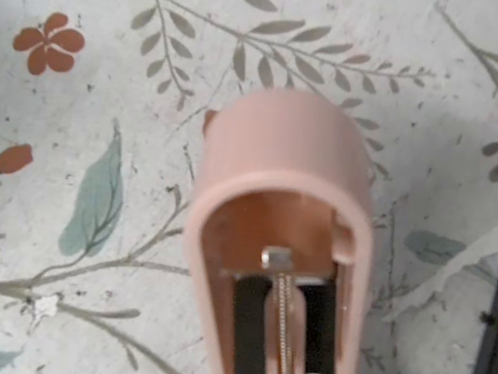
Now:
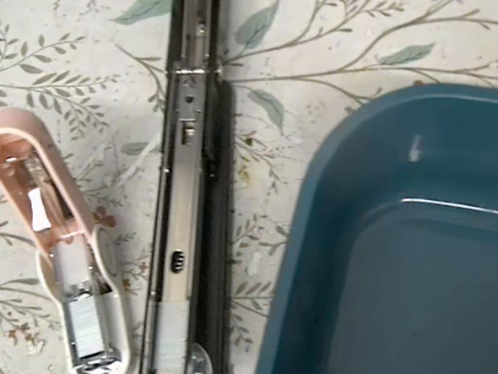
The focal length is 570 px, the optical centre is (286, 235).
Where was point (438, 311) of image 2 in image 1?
out of view
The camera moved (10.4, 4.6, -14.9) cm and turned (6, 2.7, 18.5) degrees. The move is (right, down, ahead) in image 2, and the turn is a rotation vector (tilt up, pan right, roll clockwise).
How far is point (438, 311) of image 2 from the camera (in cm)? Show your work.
In image 1: out of view, so can't triangulate
Estimated depth ≈ 24.3 cm
